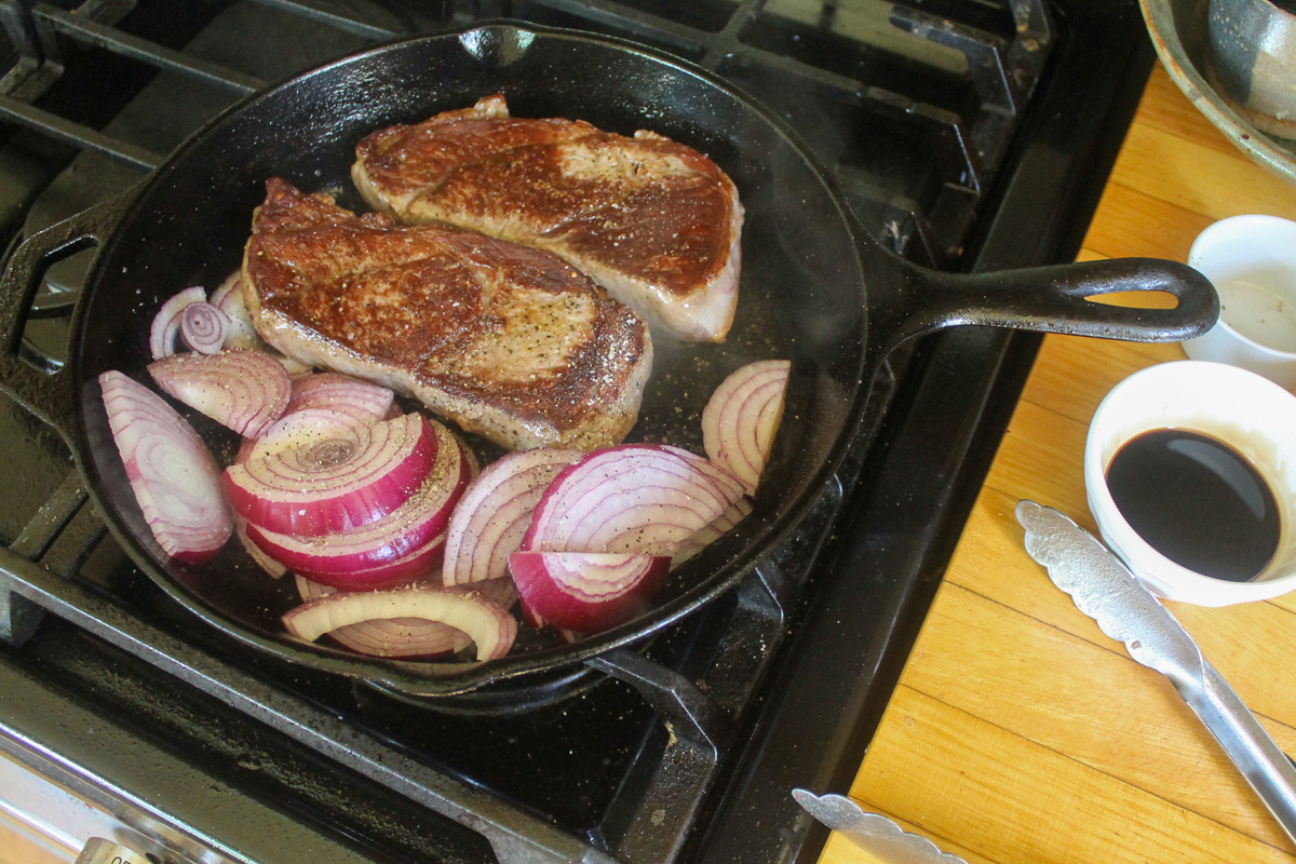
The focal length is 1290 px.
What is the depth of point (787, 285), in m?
0.585
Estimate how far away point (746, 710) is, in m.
0.483
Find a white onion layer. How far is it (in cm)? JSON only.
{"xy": [167, 470], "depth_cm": 49.0}
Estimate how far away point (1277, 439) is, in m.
0.481
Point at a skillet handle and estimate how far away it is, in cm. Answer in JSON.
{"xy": [1061, 299], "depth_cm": 46.7}
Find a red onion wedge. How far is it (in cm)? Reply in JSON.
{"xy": [409, 604], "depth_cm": 47.6}
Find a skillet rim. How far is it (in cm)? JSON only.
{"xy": [529, 661], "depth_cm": 42.4}
